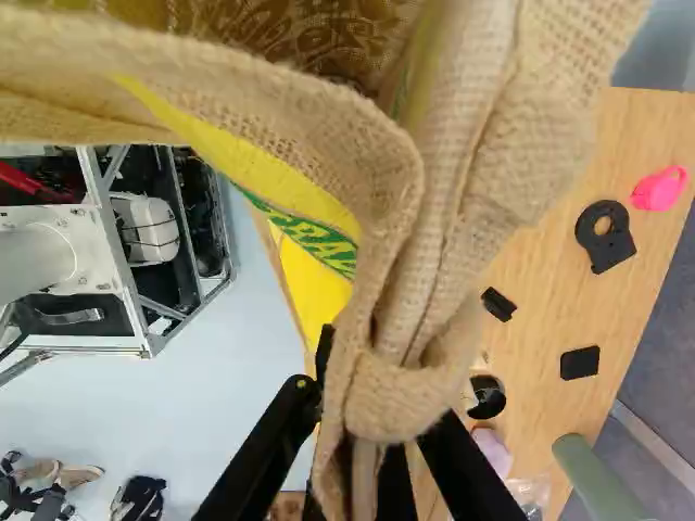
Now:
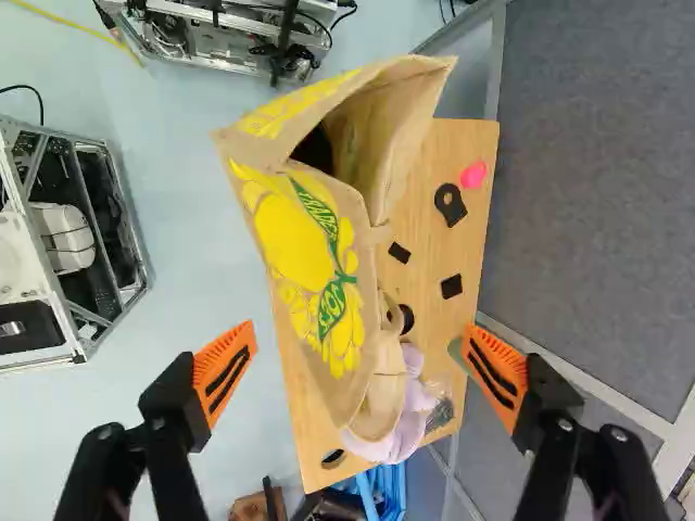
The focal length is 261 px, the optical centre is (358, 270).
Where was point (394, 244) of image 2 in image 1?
[490, 290]
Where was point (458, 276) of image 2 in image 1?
[595, 349]
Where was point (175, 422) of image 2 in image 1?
on the gripper
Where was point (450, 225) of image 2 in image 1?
[597, 269]
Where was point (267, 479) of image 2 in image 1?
[310, 483]
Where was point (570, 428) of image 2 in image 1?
on the gripper
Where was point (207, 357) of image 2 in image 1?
moved
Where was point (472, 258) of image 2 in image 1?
[627, 325]
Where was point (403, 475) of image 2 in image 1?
out of view
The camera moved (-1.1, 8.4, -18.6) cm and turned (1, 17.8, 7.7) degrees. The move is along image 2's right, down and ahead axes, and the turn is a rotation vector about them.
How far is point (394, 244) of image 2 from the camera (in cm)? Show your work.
Match in image 1: (490, 290)
Lens distortion: small
Without the rotation = (490, 290) rotated by (-1, -17.8, -7.7) degrees = (401, 281)
Disparity in y = 281 - 244 = 37 px
Pixels from centre = 281 - 270 = 11 px
Depth = (focal length * move down - pixels from centre * move ahead) / disparity = (261 * 8.4 - 11 * (-18.6)) / 37 = (2192.4 - (-204.6)) / 37 = 2397 / 37 = 64.8 cm
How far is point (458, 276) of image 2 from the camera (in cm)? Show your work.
Match in image 1: (595, 349)
Lens distortion: small
Without the rotation = (595, 349) rotated by (-1, -17.8, -7.7) degrees = (484, 317)
Disparity in y = 317 - 276 = 41 px
Pixels from centre = 317 - 270 = 47 px
Depth = (focal length * move down - pixels from centre * move ahead) / disparity = (261 * 8.4 - 47 * (-18.6)) / 41 = (2192.4 - (-874.2)) / 41 = 3066.6 / 41 = 74.8 cm
